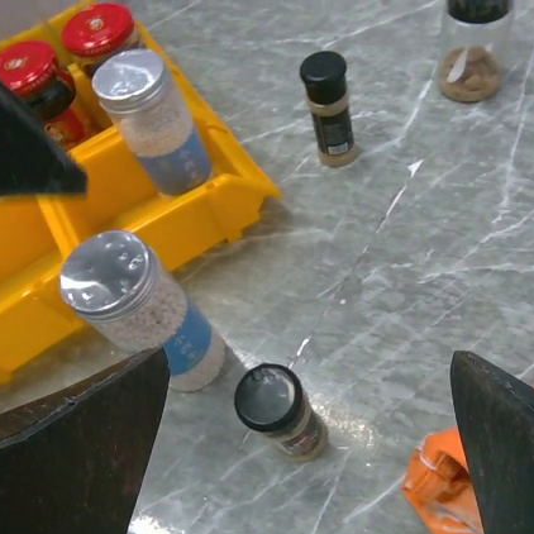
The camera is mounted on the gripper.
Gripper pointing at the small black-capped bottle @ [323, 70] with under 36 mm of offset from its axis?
No

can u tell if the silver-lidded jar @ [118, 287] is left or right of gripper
Left

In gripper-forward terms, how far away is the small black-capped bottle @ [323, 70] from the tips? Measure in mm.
Approximately 334 mm

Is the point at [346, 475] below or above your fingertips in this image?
Below

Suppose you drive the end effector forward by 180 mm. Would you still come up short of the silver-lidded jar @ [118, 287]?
No

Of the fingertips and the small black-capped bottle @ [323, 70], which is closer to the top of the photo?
The small black-capped bottle @ [323, 70]

